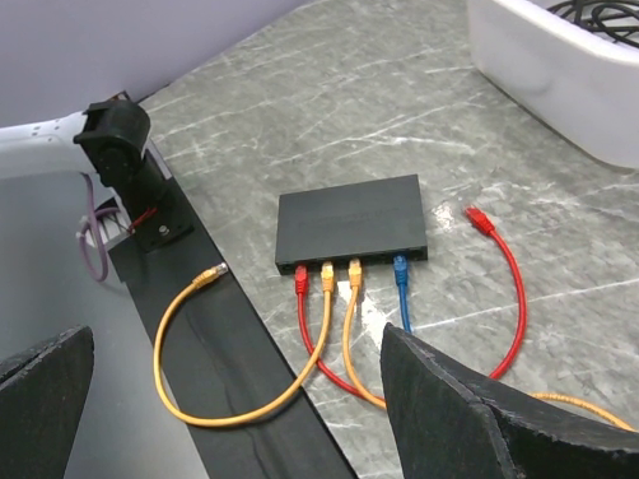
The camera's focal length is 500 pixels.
- How deep is the red plug at [477, 218] relative to the fingertips, in the gripper's pointing direction (millimeters)?
- about 294mm
- How far must I translate sideways so my jaws align with the red plug at [477, 218] (millimeters)?
- 237mm to the right
